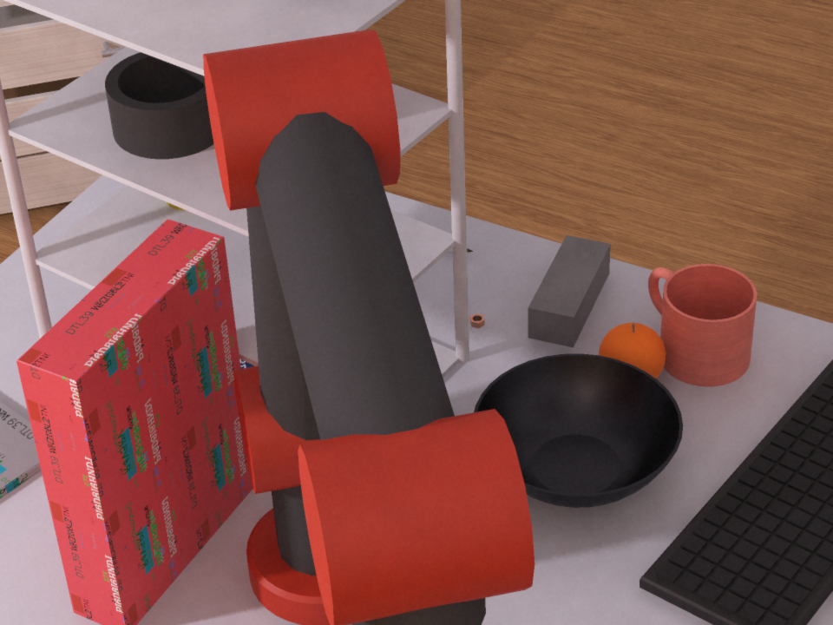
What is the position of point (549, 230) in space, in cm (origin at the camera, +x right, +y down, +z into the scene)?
(21.2, -13.1, 297.2)

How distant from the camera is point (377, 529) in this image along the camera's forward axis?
3.045 feet

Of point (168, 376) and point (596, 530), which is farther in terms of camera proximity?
point (596, 530)

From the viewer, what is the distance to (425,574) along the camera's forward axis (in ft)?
3.077

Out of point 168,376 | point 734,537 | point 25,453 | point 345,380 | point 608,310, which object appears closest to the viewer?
point 345,380

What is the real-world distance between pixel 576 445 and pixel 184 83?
46.8 centimetres

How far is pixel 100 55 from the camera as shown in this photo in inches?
113.85

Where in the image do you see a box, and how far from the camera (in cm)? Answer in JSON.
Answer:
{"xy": [140, 422], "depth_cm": 143.2}

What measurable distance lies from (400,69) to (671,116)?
19.72 inches

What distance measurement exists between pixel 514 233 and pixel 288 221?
860 mm

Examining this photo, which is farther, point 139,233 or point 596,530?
point 139,233

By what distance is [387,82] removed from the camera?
3.646 ft

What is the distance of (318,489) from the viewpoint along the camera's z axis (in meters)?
0.932

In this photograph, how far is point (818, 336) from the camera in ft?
5.800

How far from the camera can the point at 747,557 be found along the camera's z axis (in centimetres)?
152.9

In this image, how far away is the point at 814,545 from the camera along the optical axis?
1.537 meters

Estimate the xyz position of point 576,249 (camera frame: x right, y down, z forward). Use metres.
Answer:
(0.157, -0.062, 1.825)

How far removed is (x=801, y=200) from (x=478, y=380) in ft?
4.634
